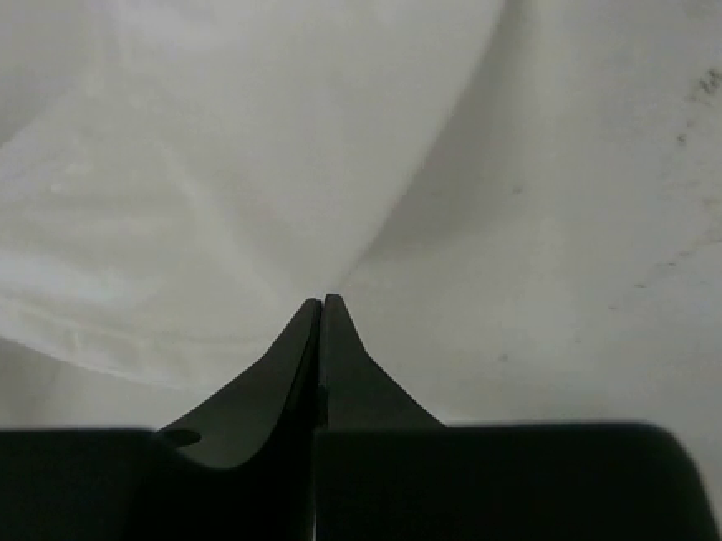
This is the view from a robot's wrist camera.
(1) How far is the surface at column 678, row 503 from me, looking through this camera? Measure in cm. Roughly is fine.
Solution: roughly 3 cm
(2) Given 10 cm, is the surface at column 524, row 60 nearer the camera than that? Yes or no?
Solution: no
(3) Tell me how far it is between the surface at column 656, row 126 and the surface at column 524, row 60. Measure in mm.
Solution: roughly 54 mm
